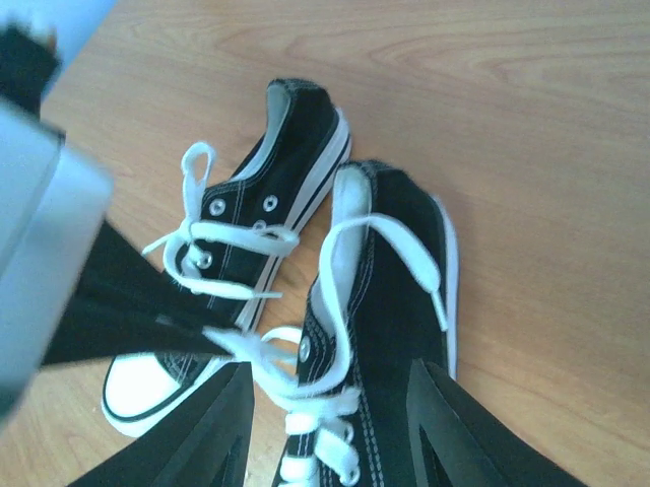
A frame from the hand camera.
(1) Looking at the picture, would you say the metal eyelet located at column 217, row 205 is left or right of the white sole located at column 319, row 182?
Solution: left
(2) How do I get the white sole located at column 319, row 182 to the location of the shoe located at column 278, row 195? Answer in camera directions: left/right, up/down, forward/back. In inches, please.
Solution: 1.0 in left, 0.4 in down, 0.4 in back
